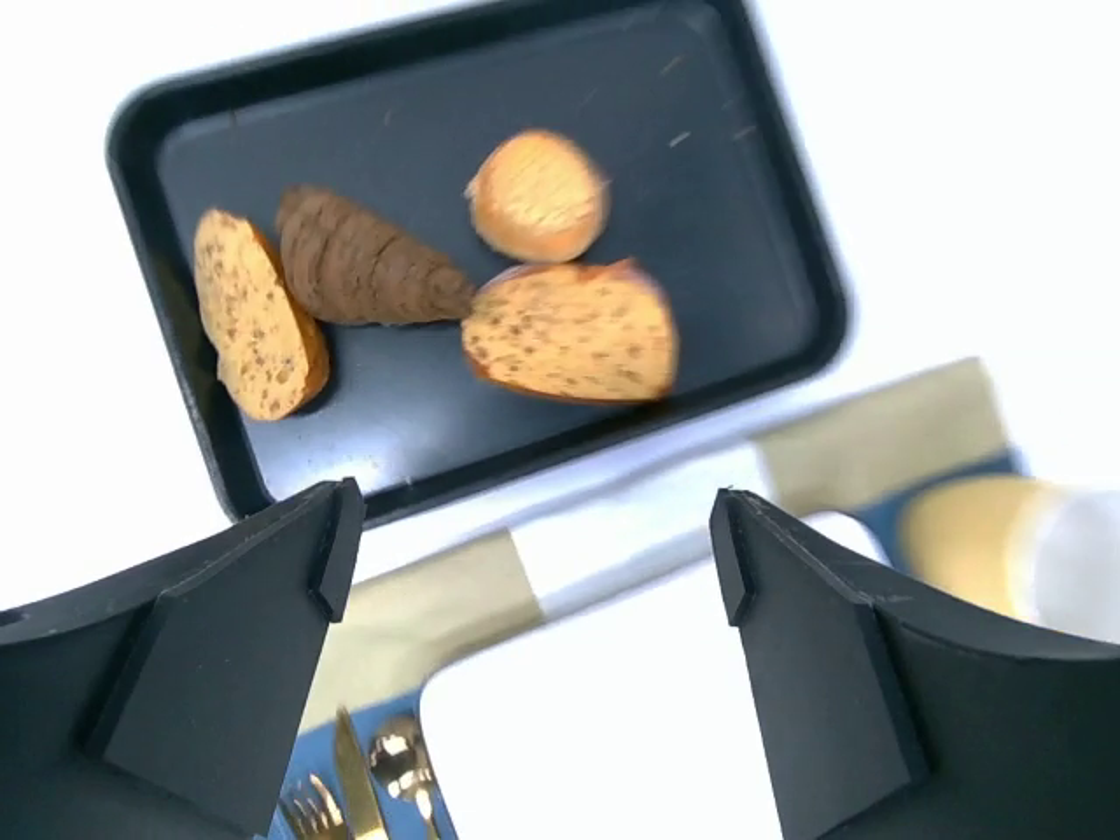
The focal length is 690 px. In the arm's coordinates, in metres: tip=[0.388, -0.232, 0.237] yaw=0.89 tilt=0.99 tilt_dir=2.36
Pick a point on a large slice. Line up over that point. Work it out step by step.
Large slice: pixel (585, 333)
Spot straight below the gripper: (488, 497)
Offset right in the image ≈ 0.047 m
Offset up in the image ≈ 0.083 m
Image right, in the arm's axes = (cos(yaw), sin(yaw)) = (cos(0.89), sin(0.89)) = (0.629, 0.777)
Image up, in the arm's axes = (-sin(yaw), cos(yaw)) = (-0.777, 0.629)
Move = offset right × image right + offset up × image up = 0.047 × (0.629, 0.777) + 0.083 × (-0.777, 0.629) = (-0.035, 0.089) m
Target = tip + move = (0.388, -0.232) + (-0.035, 0.089) = (0.353, -0.143) m
Distance to move = √((-0.035)² + 0.089²) = 0.096 m
Already lined up (within 0.02 m)? 0.096 ≥ 0.02, so no
